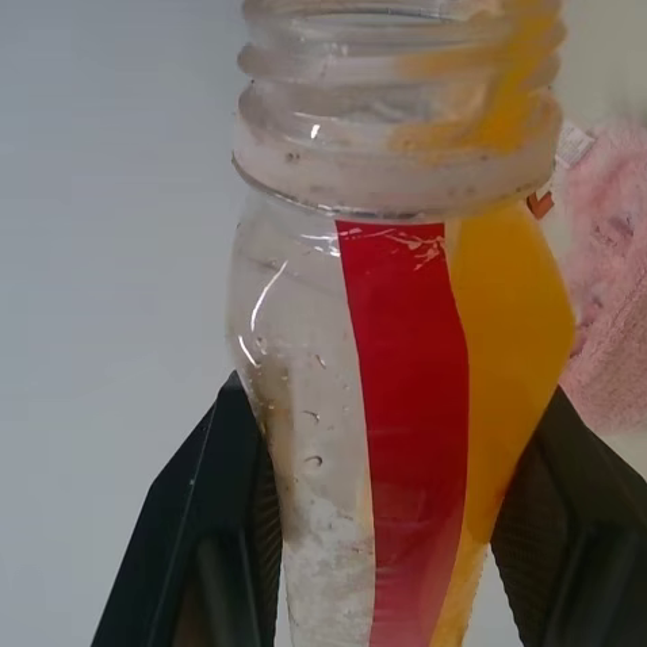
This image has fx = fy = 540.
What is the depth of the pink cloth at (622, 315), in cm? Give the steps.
True size ≈ 18.9 cm
Edge pixels: (622, 123), (622, 429)
Size in pixels = 429 - 123 = 306 px
Depth = focal length × true size / size in pixels = 540 × 18.9 / 306 = 33.4 cm
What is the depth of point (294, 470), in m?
0.072
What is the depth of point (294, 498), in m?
0.075
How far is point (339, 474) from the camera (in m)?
0.070
